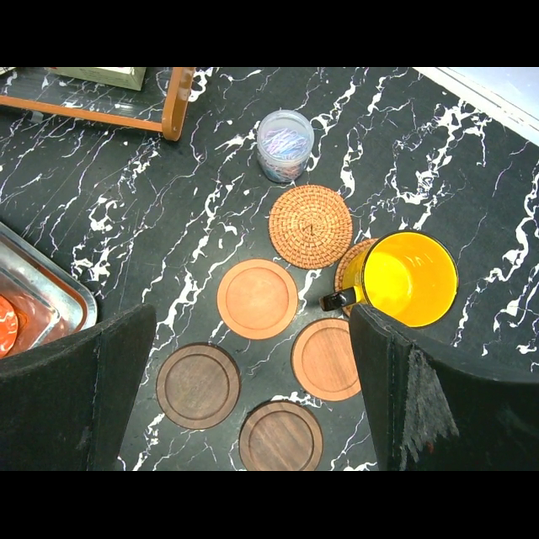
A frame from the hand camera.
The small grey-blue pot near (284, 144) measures 6 centimeters across.
